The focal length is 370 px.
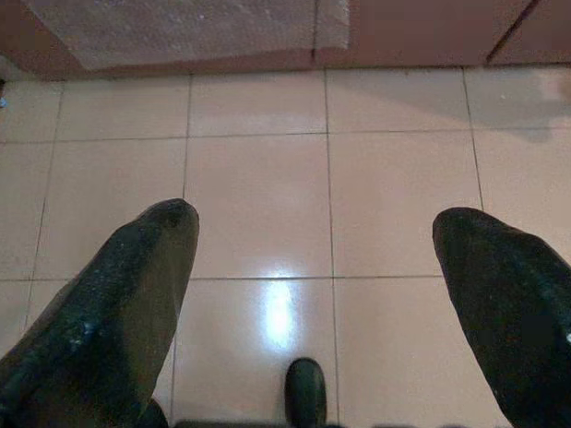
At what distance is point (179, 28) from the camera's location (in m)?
0.609

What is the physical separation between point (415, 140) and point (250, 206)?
1.201 feet

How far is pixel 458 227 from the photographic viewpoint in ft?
0.294

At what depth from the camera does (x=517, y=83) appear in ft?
2.634

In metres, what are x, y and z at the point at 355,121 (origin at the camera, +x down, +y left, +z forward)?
(-0.195, -0.147, 0.780)

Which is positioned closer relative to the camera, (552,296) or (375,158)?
(552,296)

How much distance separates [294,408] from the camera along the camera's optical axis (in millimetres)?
601

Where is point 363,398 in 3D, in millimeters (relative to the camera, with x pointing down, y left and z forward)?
(312, -133, 633)

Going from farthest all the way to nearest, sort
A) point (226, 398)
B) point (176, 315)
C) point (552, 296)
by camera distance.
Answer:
1. point (226, 398)
2. point (176, 315)
3. point (552, 296)

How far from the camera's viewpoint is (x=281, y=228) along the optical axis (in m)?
0.716

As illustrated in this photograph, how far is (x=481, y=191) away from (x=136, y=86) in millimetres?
757

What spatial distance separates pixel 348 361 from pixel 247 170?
0.403 m

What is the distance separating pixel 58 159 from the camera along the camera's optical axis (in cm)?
77.7

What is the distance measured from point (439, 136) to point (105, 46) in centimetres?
66.5

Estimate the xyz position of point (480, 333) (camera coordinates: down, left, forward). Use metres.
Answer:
(0.026, -0.042, 0.081)

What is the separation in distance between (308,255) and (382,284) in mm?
144

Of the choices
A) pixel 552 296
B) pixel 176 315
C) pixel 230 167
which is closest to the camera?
pixel 552 296

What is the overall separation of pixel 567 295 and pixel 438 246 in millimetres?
42

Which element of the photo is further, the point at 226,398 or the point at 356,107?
the point at 356,107

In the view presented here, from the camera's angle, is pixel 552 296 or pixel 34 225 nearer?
pixel 552 296

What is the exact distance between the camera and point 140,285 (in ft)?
0.215

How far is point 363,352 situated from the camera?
2.142 ft

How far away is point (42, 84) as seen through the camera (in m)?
0.821
